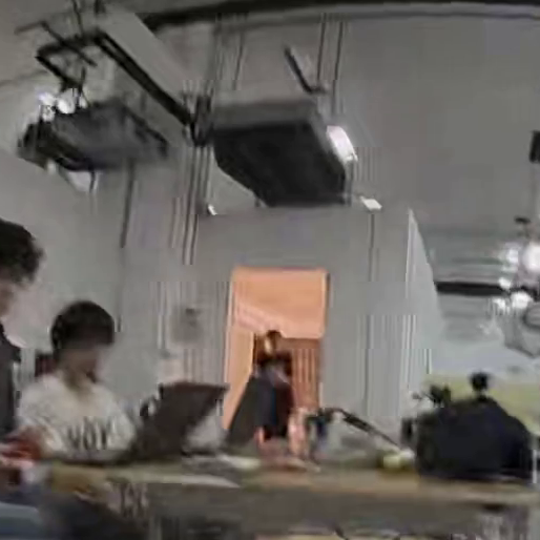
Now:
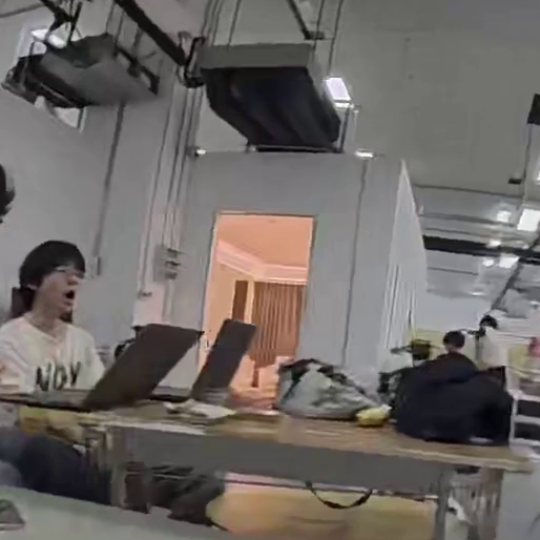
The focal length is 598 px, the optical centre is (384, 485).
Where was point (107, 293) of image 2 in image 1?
[129, 354]
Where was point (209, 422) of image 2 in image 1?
[240, 474]
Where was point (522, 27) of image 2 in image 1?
[516, 67]
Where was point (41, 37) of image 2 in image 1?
[49, 103]
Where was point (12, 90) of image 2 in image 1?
[23, 156]
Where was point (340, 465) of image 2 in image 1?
[369, 511]
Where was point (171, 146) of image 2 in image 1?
[183, 206]
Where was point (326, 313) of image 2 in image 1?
[345, 364]
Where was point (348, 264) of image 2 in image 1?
[363, 314]
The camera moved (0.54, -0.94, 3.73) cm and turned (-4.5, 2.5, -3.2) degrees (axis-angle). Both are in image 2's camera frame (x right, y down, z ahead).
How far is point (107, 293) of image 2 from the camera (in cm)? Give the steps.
In image 1: (129, 354)
Lens distortion: too large to triangulate
Estimated depth ≈ 542.1 cm
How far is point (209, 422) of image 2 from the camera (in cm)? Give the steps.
In image 1: (240, 474)
Lens distortion: small
With the camera's turn undone = (240, 474) rotated by (4.5, -2.5, 3.2) degrees = (213, 418)
Shift in x = 213 − 209 = 4 px, too small to triangulate
Estimated depth ≈ 104.0 cm
